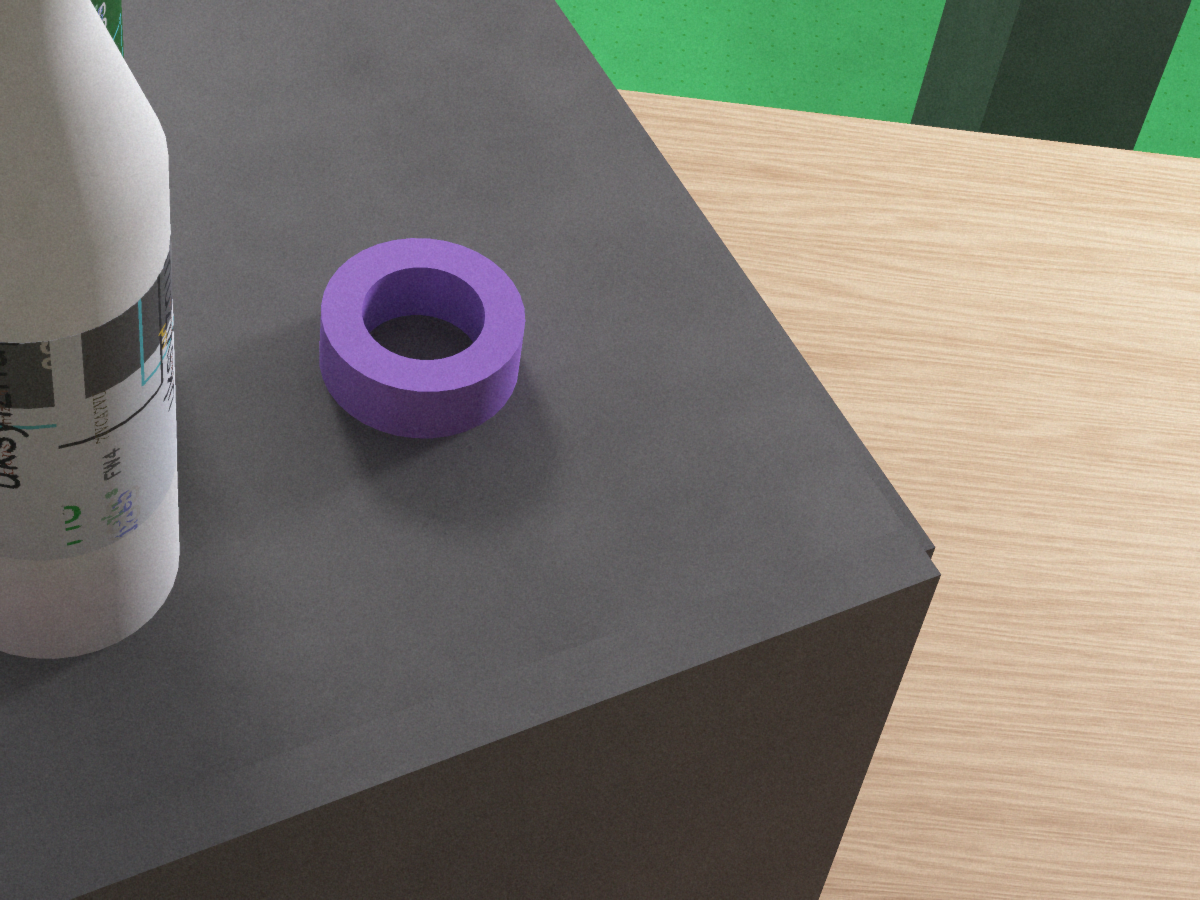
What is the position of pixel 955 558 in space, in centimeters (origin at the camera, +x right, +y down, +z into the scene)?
(13.9, 4.2, 98.4)

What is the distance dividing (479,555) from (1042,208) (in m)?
0.547

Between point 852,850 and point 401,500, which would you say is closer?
point 401,500

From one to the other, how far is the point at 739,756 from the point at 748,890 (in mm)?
90

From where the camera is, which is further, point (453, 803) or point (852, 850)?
point (852, 850)

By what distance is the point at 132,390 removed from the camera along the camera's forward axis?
537 millimetres

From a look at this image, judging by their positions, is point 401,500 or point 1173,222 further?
point 1173,222

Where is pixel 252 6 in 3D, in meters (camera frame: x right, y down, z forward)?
(-0.103, -0.131, 0.745)

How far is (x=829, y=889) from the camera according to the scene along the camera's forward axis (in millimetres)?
886

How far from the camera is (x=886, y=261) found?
1.079m

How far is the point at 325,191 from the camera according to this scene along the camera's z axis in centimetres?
70.2

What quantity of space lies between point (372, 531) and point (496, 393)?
0.166ft

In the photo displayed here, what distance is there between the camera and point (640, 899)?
0.711 metres

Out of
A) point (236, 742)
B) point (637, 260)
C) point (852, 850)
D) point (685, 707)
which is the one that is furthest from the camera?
point (852, 850)

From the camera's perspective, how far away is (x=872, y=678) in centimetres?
67.1

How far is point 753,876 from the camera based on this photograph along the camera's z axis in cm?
73.7

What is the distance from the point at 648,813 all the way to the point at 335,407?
13.6cm

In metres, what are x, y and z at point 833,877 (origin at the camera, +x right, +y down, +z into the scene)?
(0.082, 0.151, 0.889)

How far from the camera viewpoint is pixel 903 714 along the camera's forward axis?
93.5 cm

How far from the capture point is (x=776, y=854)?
2.404ft

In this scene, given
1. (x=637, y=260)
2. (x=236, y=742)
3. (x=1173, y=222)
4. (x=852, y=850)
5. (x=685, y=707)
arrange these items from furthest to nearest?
(x=1173, y=222) > (x=852, y=850) > (x=637, y=260) > (x=685, y=707) > (x=236, y=742)

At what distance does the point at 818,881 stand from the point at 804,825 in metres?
0.046

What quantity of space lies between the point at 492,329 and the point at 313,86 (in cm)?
11.9
